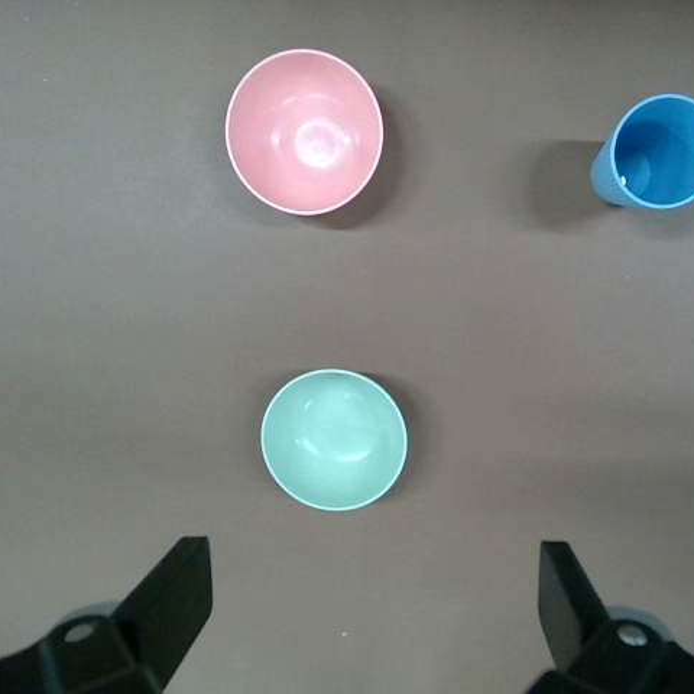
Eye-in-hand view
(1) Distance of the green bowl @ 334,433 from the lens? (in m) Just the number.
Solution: 0.563
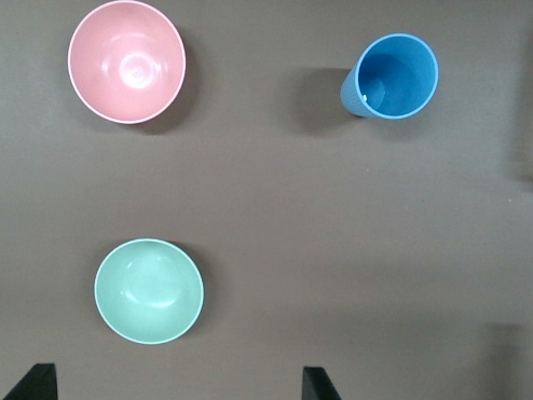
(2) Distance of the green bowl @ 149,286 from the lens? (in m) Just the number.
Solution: 0.564
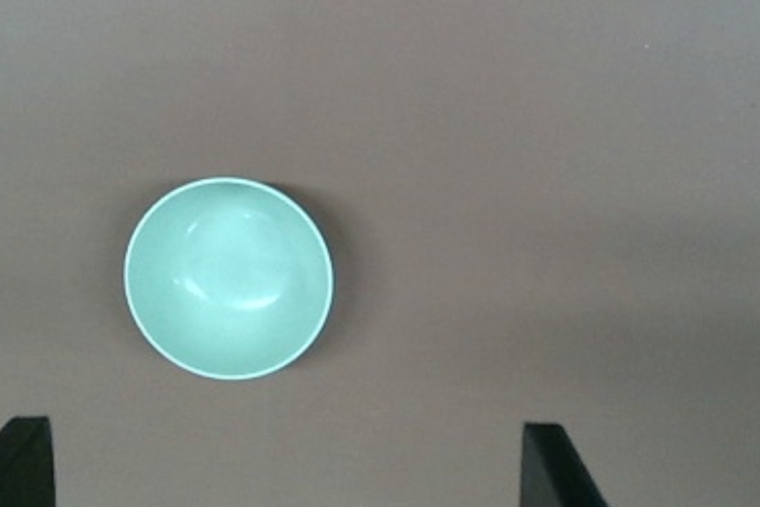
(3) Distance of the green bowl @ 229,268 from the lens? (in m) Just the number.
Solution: 0.562
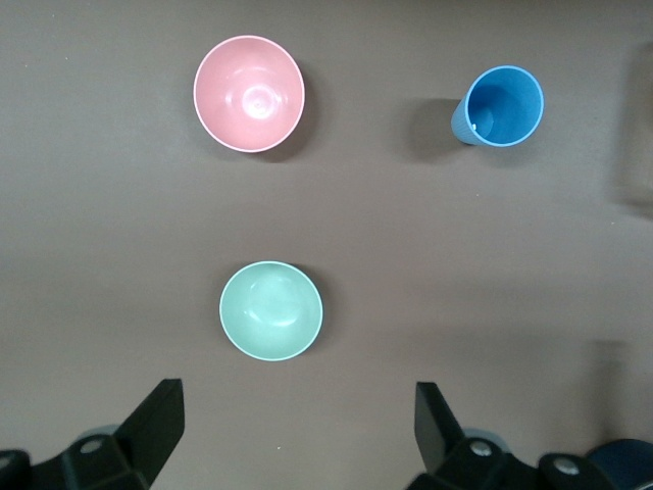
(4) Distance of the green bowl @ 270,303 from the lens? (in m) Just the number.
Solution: 0.563
